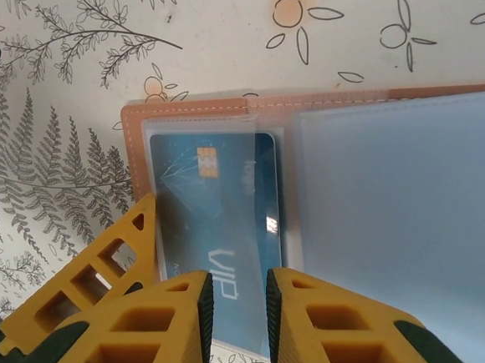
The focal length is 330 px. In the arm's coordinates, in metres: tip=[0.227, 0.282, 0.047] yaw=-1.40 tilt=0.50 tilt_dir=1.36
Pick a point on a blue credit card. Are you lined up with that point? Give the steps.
Blue credit card: at (221, 208)
Where the gripper would land: (273, 244)
Error right in the image ≈ -0.020 m
Error up in the image ≈ 0.011 m
Image right, in the arm's axes = (cos(yaw), sin(yaw)) = (cos(-1.40), sin(-1.40)) = (0.170, -0.985)
Image up, in the arm's axes = (-sin(yaw), cos(yaw)) = (0.985, 0.170)
Move = error right × image right + error up × image up = -0.020 × (0.170, -0.985) + 0.011 × (0.985, 0.170) = (0.007, 0.022) m
Goal = tip + move = (0.227, 0.282) + (0.007, 0.022) = (0.234, 0.304) m
Distance to move = √(0.007² + 0.022²) = 0.023 m
Lined up (within 0.02 m)? 0.023 ≥ 0.02, so no
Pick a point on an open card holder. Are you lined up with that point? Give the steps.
Open card holder: at (186, 108)
Where the gripper would land: (273, 244)
Error right in the image ≈ -0.039 m
Error up in the image ≈ 0.045 m
Image right, in the arm's axes = (cos(yaw), sin(yaw)) = (cos(-1.40), sin(-1.40)) = (0.170, -0.985)
Image up, in the arm's axes = (-sin(yaw), cos(yaw)) = (0.985, 0.170)
Move = error right × image right + error up × image up = -0.039 × (0.170, -0.985) + 0.045 × (0.985, 0.170) = (0.038, 0.046) m
Goal = tip + move = (0.227, 0.282) + (0.038, 0.046) = (0.265, 0.328) m
Distance to move = √(0.038² + 0.046²) = 0.060 m
Lined up (within 0.02 m)? 0.060 ≥ 0.02, so no
